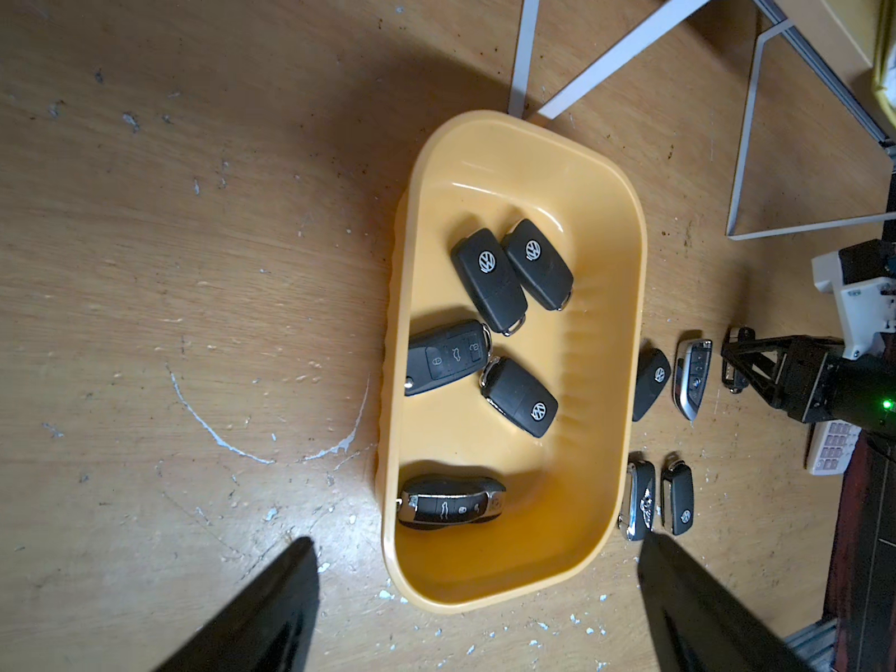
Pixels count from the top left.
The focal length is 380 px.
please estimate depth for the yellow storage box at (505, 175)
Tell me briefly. 24.5 centimetres or so.
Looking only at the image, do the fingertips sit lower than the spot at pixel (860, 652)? No.
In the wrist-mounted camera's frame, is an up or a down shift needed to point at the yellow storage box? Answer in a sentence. Go up to aim at the yellow storage box.
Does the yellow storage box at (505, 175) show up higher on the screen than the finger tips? Yes.
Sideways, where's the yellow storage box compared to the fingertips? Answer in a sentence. My estimate is 2.0 centimetres right.
